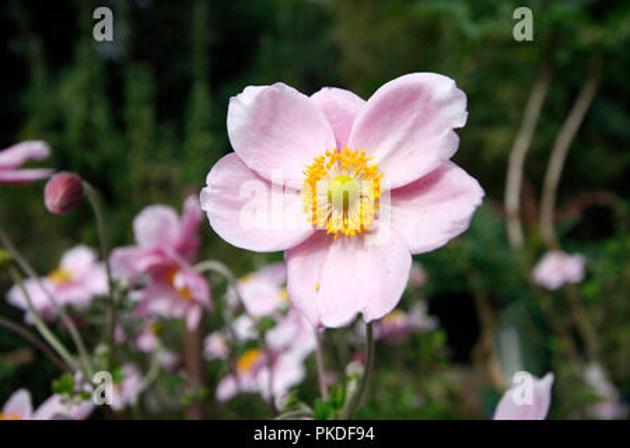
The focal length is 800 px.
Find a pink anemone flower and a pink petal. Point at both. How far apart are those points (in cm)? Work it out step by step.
Pink anemone flower: at (343, 188), depth ≈ 19.3 cm
Pink petal: at (347, 277), depth ≈ 18.5 cm
Offset across the image ≈ 2.1 cm
Depth offset = 19.3 − 18.5 = 0.8 cm
Total distance = √(offset across the image² + depth offset²) = √(2.1² + 0.8²) = 2.2 cm
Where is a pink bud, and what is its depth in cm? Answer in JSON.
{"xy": [63, 192], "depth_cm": 21.2}
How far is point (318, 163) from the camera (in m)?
0.191
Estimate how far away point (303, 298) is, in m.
0.181
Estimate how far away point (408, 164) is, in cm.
18.4
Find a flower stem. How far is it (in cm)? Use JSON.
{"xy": [104, 256], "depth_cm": 20.8}
